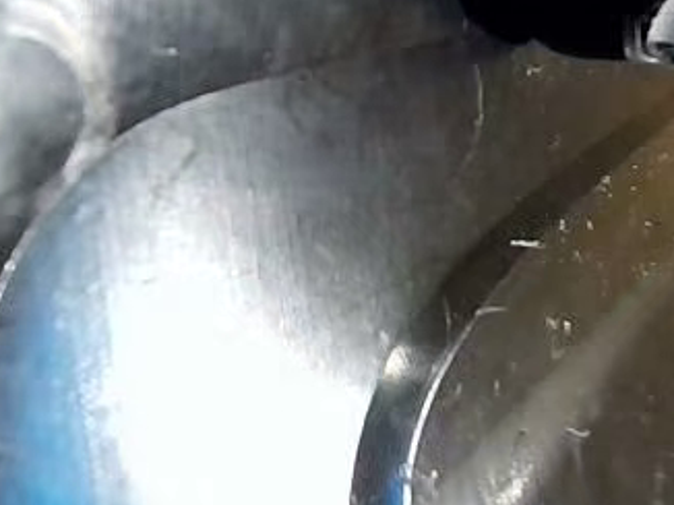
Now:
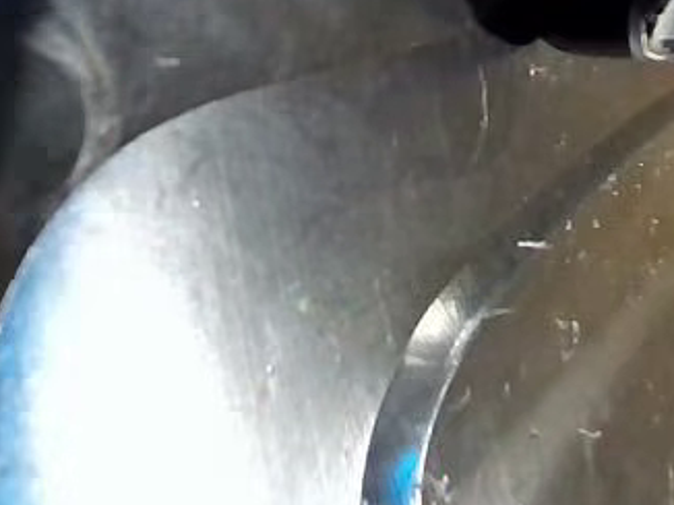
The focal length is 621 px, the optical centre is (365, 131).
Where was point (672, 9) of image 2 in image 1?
on the gripper
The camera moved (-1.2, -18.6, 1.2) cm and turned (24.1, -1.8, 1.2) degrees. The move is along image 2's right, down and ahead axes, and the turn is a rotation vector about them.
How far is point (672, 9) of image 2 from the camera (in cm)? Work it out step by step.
Match in image 1: it moves with the camera, so can't triangulate
Depth ≈ 10.0 cm
